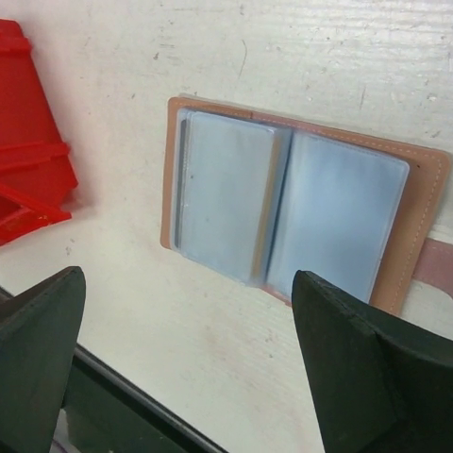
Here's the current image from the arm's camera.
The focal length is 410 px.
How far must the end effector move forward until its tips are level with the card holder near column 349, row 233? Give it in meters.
0.04

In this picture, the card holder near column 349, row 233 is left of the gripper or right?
right

